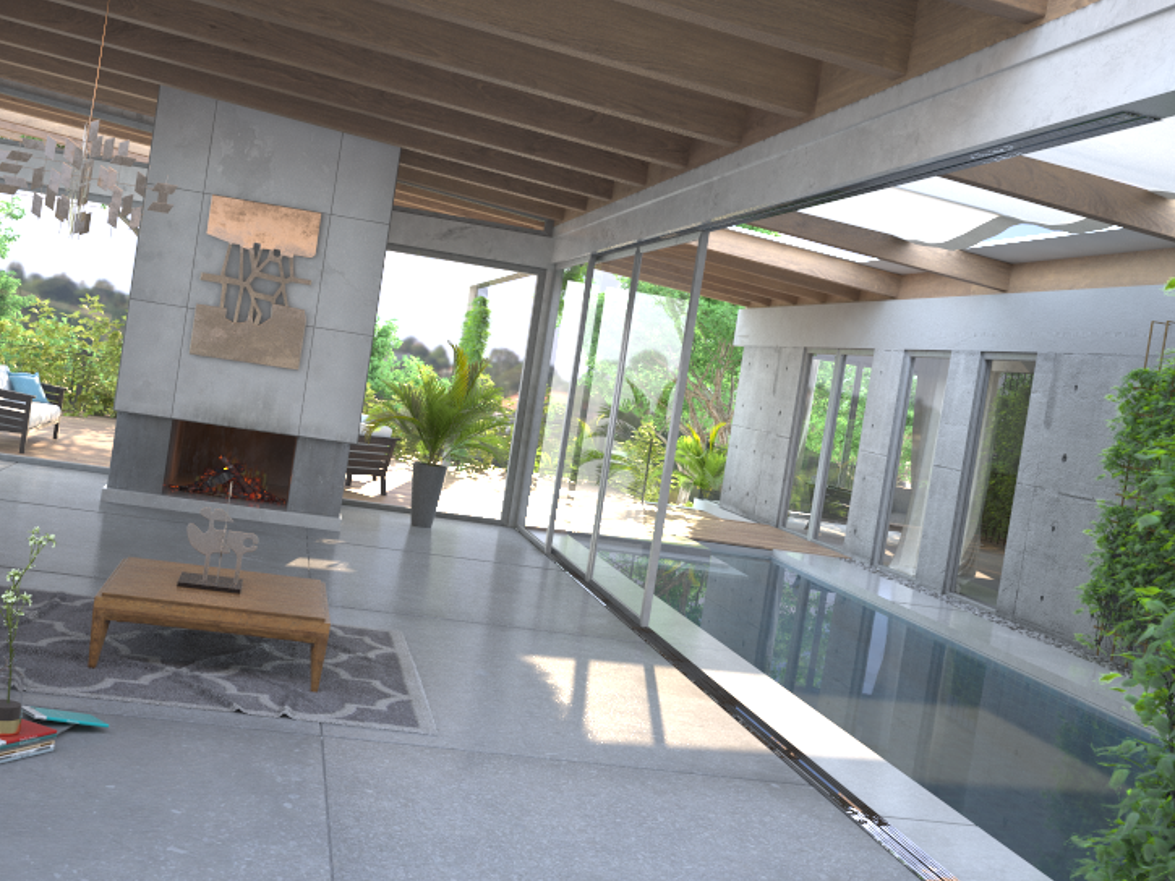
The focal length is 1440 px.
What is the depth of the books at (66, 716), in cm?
549.7
